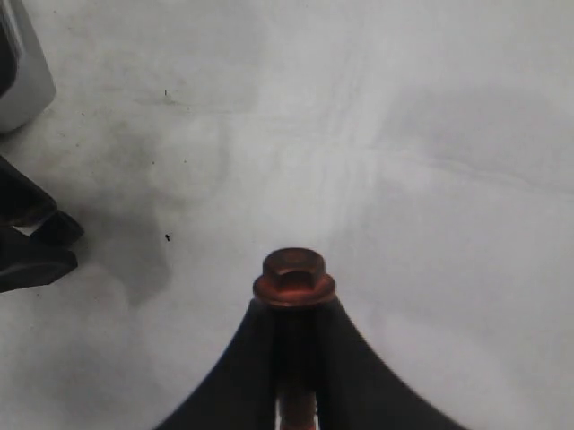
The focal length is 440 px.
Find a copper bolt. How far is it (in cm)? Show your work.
Pixel: (293, 281)
Edge pixels: (258, 278), (332, 278)
Span in pixels = 332 - 258 = 74 px
Actual span ≈ 1.8 cm
Distance = focal length * actual span / span in pixels = 440 * 1.8 / 74 = 10.7 cm
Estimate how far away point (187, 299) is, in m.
0.25
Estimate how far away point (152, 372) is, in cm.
23.9
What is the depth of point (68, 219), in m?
0.24
